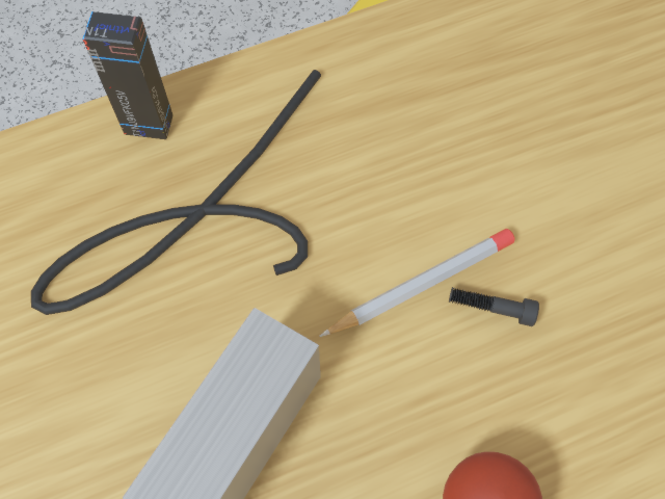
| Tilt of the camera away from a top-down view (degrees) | 25° |
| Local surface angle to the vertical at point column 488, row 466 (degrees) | 51° |
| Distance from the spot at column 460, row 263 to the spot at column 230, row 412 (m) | 0.14 metres |
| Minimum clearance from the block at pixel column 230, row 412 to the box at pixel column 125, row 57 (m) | 0.12 metres |
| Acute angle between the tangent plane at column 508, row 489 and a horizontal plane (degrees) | 11° |
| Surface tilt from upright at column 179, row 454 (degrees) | 90° |
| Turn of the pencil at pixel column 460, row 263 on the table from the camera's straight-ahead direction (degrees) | 61° |
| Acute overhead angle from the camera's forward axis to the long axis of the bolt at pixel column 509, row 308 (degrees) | 76° |
